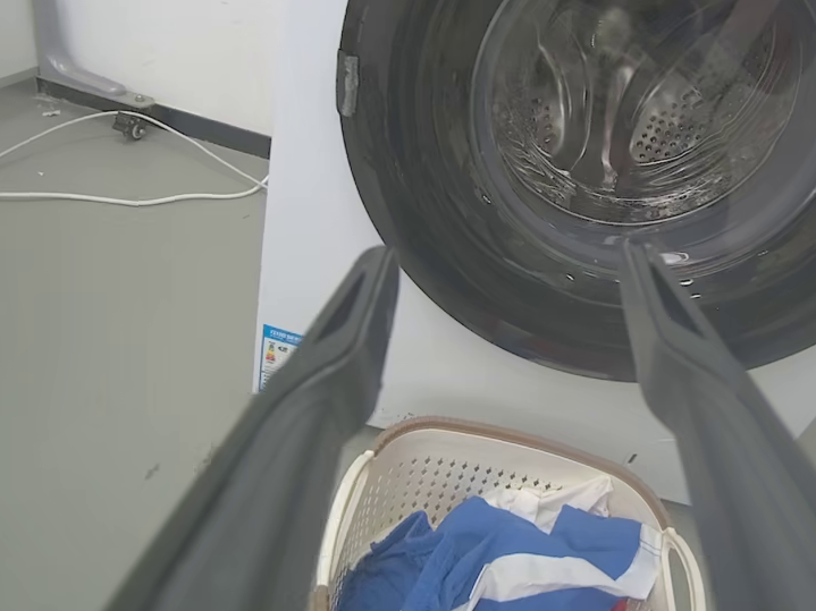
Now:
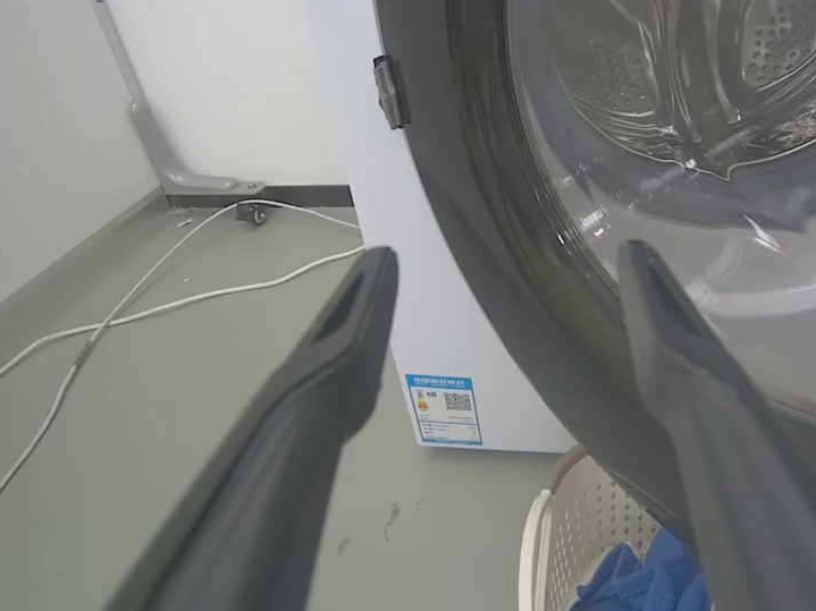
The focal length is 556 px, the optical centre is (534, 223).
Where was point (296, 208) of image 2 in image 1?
[181, 135]
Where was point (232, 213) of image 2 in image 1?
[109, 120]
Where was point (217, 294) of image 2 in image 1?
[71, 197]
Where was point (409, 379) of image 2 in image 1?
[265, 329]
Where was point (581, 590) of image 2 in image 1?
[374, 545]
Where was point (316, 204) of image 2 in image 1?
[203, 138]
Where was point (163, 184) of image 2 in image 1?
[41, 66]
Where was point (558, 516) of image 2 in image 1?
[373, 477]
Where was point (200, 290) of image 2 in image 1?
[52, 189]
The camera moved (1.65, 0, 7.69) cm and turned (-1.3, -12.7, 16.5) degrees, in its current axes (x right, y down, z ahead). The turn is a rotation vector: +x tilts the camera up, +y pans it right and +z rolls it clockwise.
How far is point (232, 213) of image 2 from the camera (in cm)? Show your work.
In image 1: (109, 120)
Lens distortion: too large to triangulate
Depth ≈ 115.7 cm
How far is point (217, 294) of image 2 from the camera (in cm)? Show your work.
In image 1: (71, 197)
Lens distortion: too large to triangulate
Depth ≈ 93.1 cm
